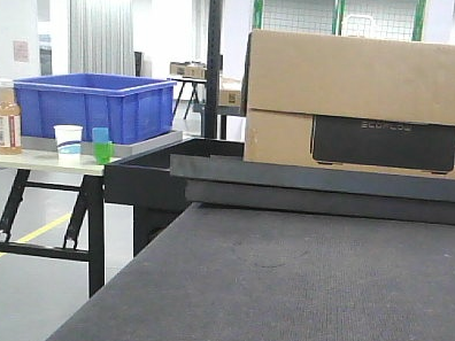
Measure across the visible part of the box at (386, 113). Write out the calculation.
Physical size ~ 21.6 cm
Endpoints: (382, 172), (393, 41)
Size in pixels = sqrt((393 - 382)**2 + (172 - 41)**2) = 131 px
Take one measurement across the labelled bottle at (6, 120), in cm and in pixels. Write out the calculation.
Physical size ~ 18.9 cm
Endpoints: (5, 79), (8, 154)
Size in pixels = sqrt((8 - 5)**2 + (154 - 79)**2) = 75 px
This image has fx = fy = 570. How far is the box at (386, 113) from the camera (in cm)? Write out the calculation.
Depth = focal length * physical size / size in pixels = 570 * 21.6 / 131 = 94.0 cm
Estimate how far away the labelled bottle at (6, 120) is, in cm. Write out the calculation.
Depth = focal length * physical size / size in pixels = 570 * 18.9 / 75 = 143.6 cm
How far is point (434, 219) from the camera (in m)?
0.962
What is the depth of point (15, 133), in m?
1.477
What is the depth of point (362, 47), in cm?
92.9
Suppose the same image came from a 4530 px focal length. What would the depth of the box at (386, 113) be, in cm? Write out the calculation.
Depth = focal length * physical size / size in pixels = 4530 * 21.6 / 131 = 746.9 cm
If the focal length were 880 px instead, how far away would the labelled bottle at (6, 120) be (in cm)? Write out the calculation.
Depth = focal length * physical size / size in pixels = 880 * 18.9 / 75 = 221.8 cm
